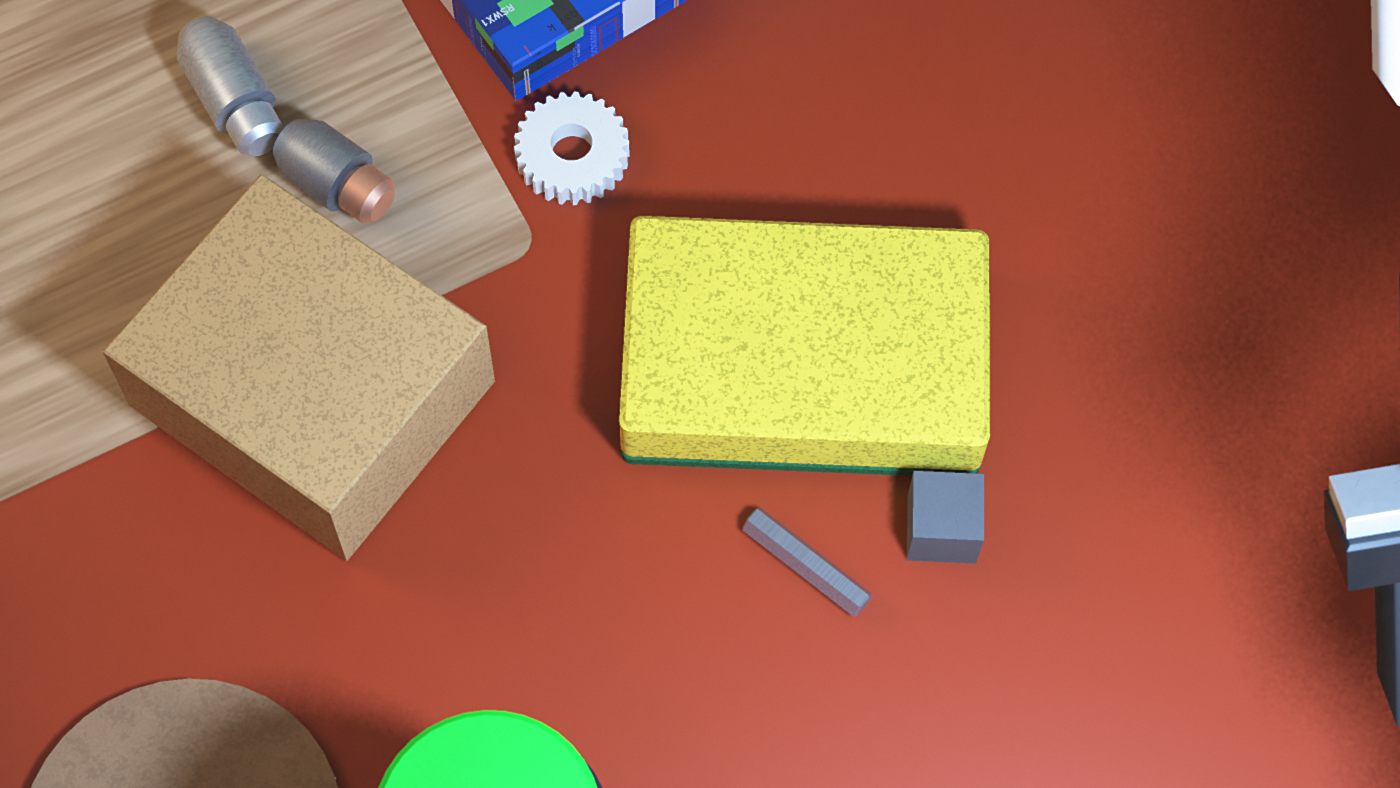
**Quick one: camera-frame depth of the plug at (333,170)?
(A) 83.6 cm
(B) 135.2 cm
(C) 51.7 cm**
A

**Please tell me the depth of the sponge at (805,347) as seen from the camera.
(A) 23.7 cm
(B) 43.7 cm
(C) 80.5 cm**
C

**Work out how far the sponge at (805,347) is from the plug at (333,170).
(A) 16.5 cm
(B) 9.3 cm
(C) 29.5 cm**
A

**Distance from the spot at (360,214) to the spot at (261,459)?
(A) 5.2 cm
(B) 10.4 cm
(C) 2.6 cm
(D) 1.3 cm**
B

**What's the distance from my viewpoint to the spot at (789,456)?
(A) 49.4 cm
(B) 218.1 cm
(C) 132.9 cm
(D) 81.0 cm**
D

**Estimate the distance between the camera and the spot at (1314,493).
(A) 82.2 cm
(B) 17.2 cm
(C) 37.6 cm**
A

